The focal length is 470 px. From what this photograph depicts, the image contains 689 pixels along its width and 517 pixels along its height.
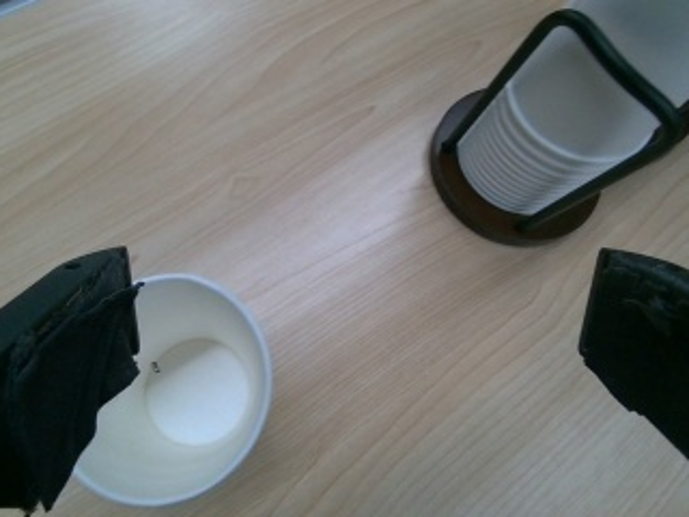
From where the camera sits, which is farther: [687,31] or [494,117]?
[494,117]

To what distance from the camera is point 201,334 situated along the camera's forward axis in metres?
0.244

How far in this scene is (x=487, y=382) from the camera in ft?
0.861

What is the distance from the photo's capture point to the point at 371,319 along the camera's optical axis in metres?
0.264

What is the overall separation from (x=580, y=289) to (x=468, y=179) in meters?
0.094

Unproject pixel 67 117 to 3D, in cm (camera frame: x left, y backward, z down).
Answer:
(17.0, -27.4, -8.7)

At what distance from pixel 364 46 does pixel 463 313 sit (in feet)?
0.629

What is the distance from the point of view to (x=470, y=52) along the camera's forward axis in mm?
333

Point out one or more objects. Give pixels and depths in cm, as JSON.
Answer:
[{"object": "cup", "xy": [188, 406], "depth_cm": 23.4}]

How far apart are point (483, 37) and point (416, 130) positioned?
0.315ft

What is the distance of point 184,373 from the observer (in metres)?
0.239

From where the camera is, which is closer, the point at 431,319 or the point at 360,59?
the point at 431,319

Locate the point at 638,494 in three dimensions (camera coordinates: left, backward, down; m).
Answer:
(-0.154, -0.256, 0.124)

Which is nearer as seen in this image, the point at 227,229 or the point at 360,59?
the point at 227,229

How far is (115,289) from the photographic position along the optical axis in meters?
0.082

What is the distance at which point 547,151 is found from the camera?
229 millimetres

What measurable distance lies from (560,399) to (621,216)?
126 millimetres

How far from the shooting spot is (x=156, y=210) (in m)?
0.264
